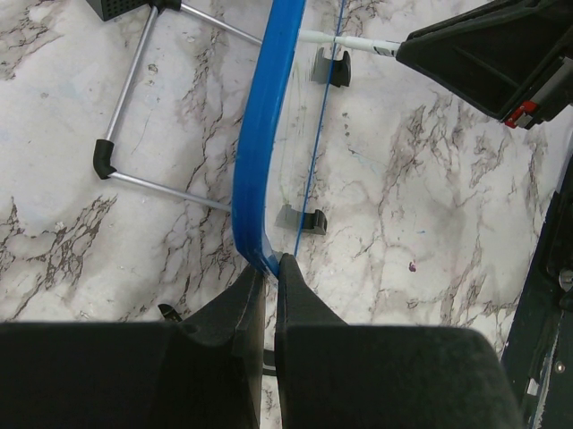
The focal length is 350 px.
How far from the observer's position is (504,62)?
213 mm

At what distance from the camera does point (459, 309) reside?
339 millimetres

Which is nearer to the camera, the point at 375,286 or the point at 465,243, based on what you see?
the point at 375,286

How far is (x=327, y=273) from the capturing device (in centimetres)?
29.0

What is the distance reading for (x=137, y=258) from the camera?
238 mm

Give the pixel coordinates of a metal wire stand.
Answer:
(124, 93)

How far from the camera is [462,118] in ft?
1.253

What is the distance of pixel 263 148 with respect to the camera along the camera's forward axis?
83mm

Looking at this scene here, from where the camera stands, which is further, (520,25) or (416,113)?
(416,113)

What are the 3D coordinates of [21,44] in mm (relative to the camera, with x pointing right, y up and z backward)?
(-178, 117, -231)

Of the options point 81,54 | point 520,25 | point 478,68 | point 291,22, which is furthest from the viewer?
point 81,54

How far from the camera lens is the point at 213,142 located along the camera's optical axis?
0.889 feet

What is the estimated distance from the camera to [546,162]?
16.85 inches

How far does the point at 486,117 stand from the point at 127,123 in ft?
1.232

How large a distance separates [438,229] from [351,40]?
0.194 metres

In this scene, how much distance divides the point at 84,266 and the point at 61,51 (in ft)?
0.492

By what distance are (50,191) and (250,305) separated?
201 mm

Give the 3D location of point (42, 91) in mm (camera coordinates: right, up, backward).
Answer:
(-165, 85, -232)
